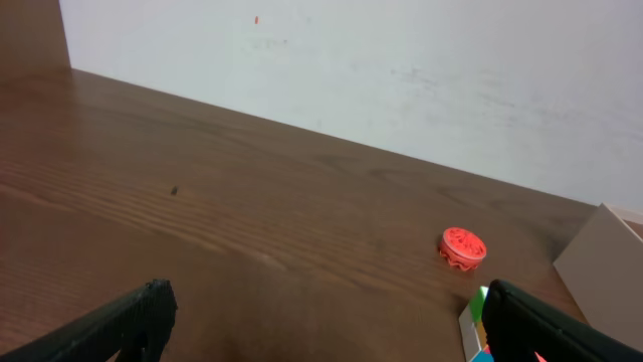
> am i right that the spot at 384,111 is further from camera than the spot at 99,203
(Y/N)
Y
> How much larger is the depth of the spot at 415,75 than that of the spot at 363,288?
21.5 cm
> Between the spot at 272,68 and the spot at 56,148, which is nearer the lens?
The spot at 56,148
> depth of the spot at 259,316
27.5 cm
